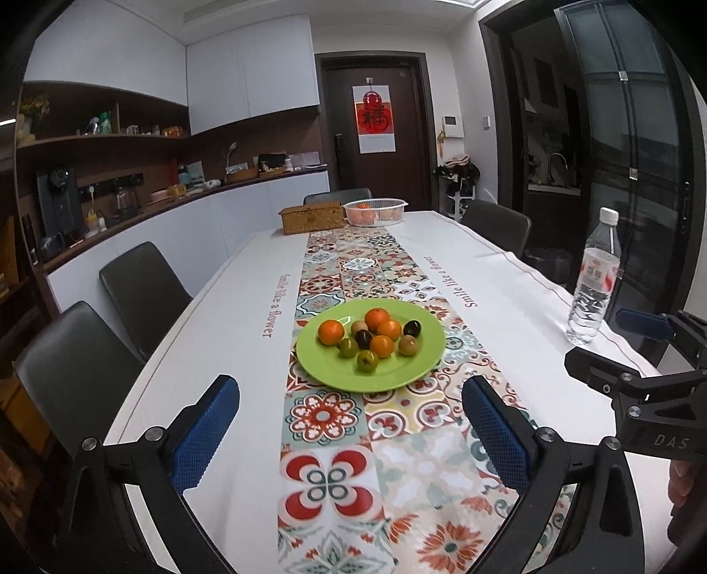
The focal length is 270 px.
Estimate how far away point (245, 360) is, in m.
0.41
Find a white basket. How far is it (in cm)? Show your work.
Location: (381, 212)
Opposite edges: (346, 212), (403, 212)
Size in pixels = 403 - 346 = 57 px
Actual size ~ 23.2 cm
Depth = focal length * actual size / size in pixels = 270 * 23.2 / 57 = 109.9 cm
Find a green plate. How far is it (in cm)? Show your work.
Location: (320, 359)
Opposite edges: (297, 355), (444, 335)
Size in pixels = sqrt((444 - 297)**2 + (355 - 335)**2) = 148 px
Actual size ~ 21.6 cm
Depth = focal length * actual size / size in pixels = 270 * 21.6 / 148 = 39.4 cm
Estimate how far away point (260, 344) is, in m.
0.44
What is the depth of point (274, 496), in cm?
21.1
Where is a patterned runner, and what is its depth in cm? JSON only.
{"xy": [391, 483], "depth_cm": 21.8}
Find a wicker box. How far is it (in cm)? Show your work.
Location: (320, 216)
Opposite edges: (282, 221), (344, 214)
Size in pixels = sqrt((344 - 282)**2 + (221 - 214)**2) = 62 px
Actual size ~ 25.3 cm
Depth = focal length * actual size / size in pixels = 270 * 25.3 / 62 = 110.2 cm
